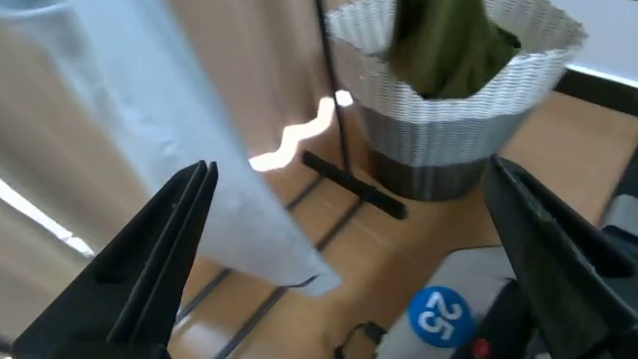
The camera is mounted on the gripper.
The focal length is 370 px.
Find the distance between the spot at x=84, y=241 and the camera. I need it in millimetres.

818 mm

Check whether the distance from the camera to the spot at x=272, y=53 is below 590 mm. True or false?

False

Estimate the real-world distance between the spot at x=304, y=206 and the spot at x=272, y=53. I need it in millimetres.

425 mm

